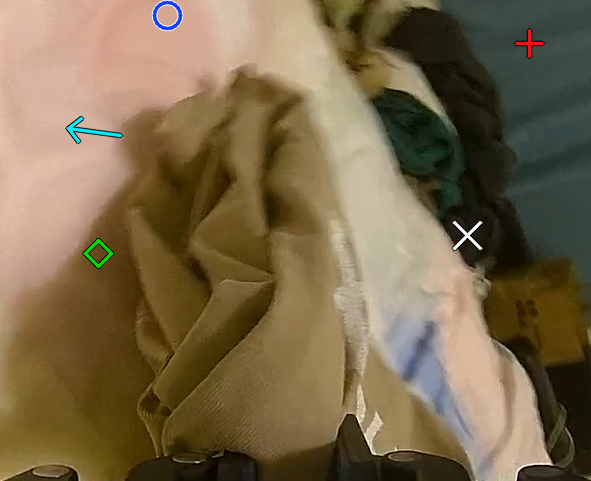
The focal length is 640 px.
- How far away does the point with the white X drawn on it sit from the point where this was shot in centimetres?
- Its depth is about 136.5 cm.
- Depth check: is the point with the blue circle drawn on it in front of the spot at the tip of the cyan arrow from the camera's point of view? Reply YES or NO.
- NO.
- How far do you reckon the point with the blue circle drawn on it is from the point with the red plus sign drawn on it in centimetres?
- It's about 148.1 cm.
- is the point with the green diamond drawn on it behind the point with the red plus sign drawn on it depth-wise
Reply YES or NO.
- NO.
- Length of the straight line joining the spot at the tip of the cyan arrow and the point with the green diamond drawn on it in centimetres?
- My estimate is 4.8 cm.
